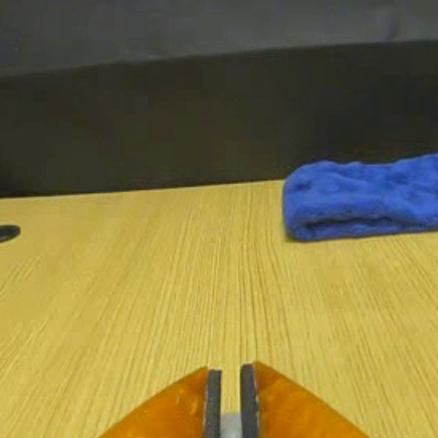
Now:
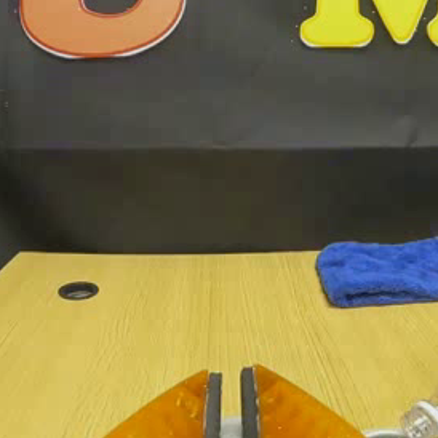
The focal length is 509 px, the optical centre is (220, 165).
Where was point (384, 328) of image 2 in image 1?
[356, 266]
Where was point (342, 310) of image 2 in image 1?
[303, 244]
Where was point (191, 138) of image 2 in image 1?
[128, 53]
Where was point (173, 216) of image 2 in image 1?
[117, 147]
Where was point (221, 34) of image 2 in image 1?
out of view
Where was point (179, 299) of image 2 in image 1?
[107, 238]
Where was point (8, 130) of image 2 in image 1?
out of view
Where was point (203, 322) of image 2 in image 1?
[123, 262]
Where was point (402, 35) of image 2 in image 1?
out of view
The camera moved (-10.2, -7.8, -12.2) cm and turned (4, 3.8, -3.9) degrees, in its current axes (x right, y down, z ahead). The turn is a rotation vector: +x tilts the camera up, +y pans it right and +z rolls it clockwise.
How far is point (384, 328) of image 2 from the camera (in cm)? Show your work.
Match in image 1: (356, 266)
Lens distortion: too large to triangulate
Depth ≈ 50.4 cm
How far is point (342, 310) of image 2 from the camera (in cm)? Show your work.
Match in image 1: (303, 244)
Lens distortion: too large to triangulate
Depth ≈ 55.4 cm
